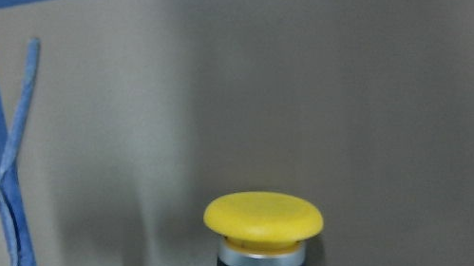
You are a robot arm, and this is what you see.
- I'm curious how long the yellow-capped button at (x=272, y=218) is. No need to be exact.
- about 4 cm
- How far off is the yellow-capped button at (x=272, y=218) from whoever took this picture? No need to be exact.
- about 14 cm
